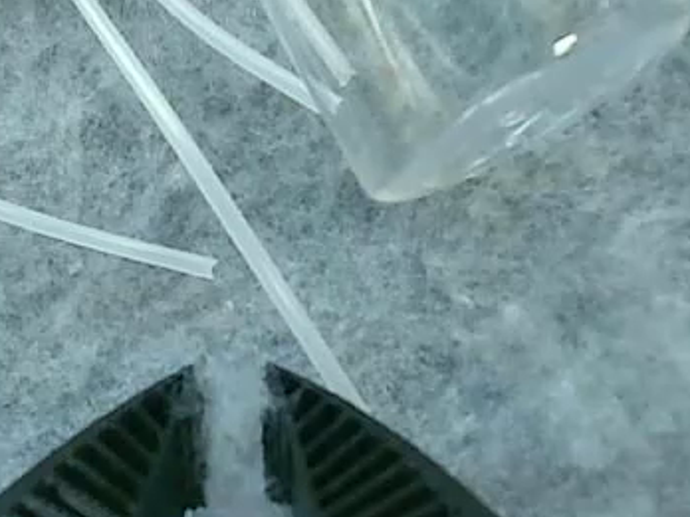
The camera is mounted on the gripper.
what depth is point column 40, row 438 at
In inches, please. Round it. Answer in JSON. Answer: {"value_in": 6}
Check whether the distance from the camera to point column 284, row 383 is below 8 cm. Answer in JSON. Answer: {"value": false}
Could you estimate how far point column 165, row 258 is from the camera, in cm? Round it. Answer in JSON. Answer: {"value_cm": 14}
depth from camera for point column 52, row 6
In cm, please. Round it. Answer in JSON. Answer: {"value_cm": 14}
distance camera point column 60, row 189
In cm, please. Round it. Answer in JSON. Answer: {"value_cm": 14}
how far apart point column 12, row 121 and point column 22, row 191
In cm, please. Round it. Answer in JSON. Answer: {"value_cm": 1}
